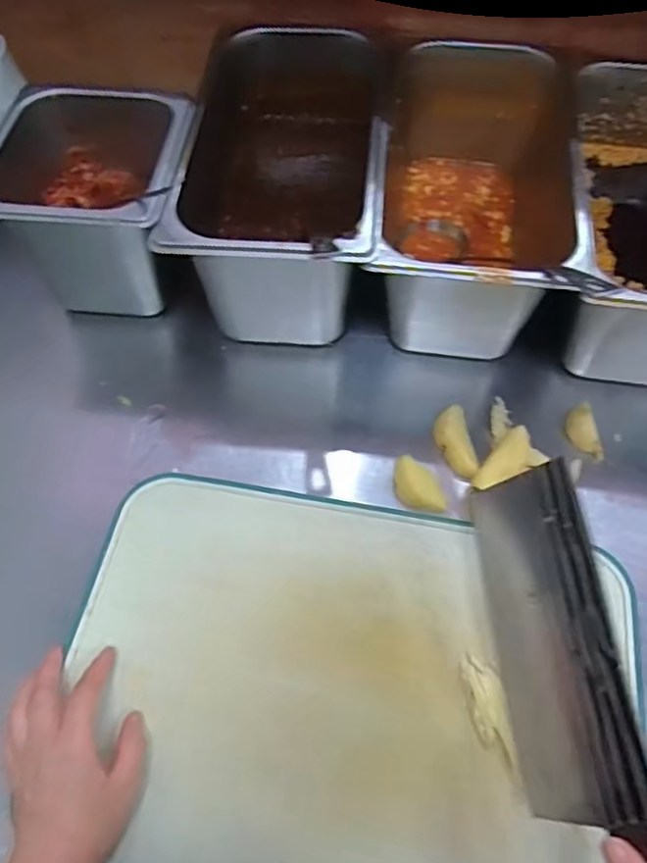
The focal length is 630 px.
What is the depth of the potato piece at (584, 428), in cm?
54.7
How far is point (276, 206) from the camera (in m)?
0.54
